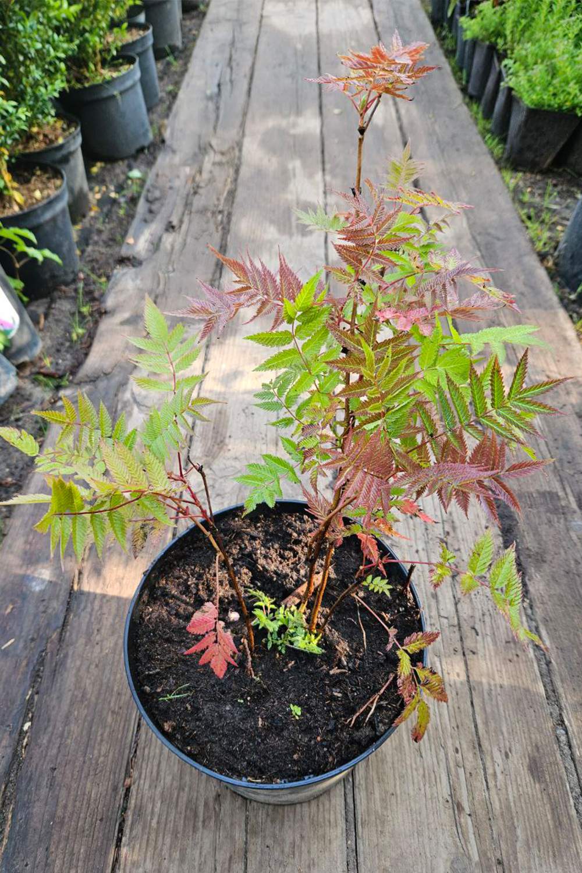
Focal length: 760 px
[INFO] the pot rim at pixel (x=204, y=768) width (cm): 21
